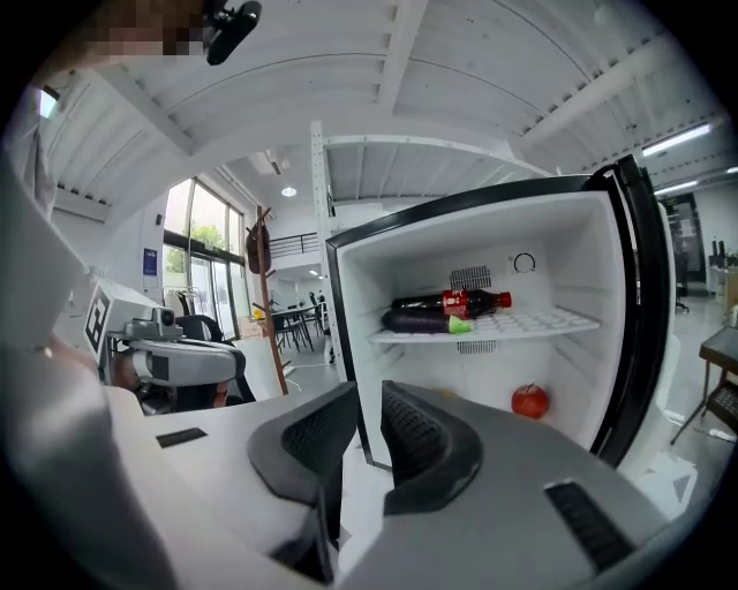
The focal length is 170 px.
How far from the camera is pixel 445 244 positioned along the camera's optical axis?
0.287 m

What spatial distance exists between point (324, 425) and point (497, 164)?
4.615 feet

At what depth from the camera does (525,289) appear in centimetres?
28.9

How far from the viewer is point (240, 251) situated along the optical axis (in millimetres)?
4969

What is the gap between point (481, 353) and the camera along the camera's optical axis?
34.9 cm

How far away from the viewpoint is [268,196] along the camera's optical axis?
190.41 inches

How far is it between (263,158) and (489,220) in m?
5.222

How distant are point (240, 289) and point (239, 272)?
1.890 ft

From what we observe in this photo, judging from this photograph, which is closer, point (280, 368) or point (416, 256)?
point (416, 256)

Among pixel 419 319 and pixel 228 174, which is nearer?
pixel 419 319

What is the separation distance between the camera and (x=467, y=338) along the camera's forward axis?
0.706 ft

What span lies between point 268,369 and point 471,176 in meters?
3.703

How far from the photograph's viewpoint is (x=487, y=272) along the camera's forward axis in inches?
12.99

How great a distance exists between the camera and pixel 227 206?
4.204 metres

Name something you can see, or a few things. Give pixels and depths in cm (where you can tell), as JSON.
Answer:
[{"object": "cola bottle", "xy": [461, 302], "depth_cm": 29.7}, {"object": "red tomato", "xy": [528, 400]}, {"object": "dark eggplant", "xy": [421, 324], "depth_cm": 26.8}]

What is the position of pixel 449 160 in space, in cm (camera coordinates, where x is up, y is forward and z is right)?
(77.3, 81.0, 45.5)

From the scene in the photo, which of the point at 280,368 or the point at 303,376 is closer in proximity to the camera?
the point at 280,368

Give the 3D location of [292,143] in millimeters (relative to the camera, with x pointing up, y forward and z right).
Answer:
(1384, 1218, -710)
